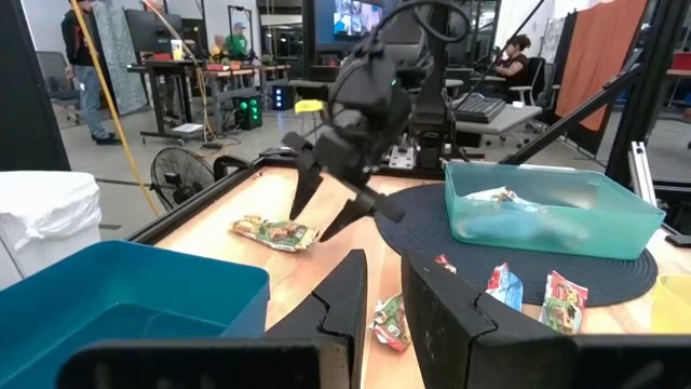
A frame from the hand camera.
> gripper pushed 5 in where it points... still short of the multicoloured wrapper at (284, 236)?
Yes
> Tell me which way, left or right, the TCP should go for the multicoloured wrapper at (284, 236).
left
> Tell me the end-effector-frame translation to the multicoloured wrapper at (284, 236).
Left by 3.8 in, down by 5.9 in, forward by 12.7 in
